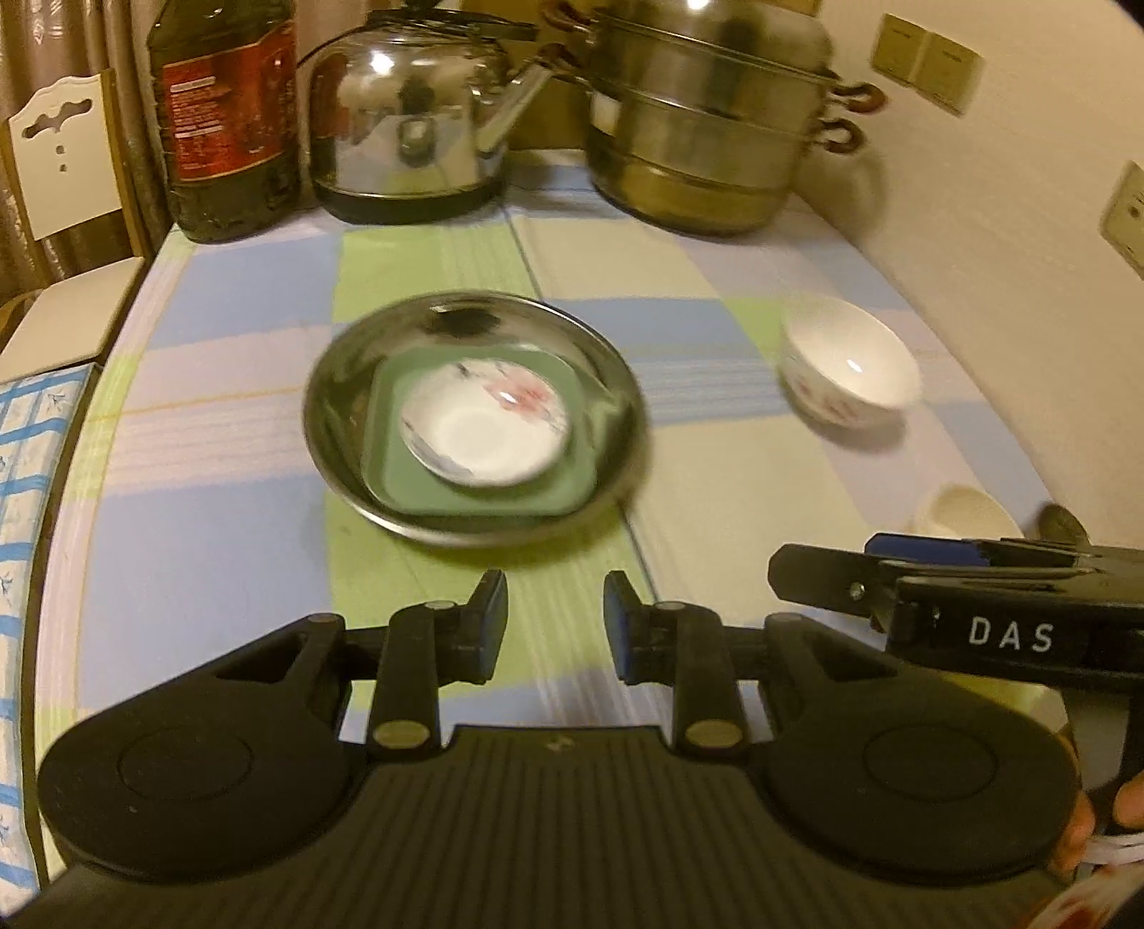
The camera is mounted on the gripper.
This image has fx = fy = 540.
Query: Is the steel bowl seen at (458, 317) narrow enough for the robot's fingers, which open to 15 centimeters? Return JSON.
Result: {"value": false}
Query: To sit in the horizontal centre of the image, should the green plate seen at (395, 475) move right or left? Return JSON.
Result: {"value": "right"}
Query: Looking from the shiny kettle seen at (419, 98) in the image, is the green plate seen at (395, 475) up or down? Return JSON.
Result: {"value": "down"}
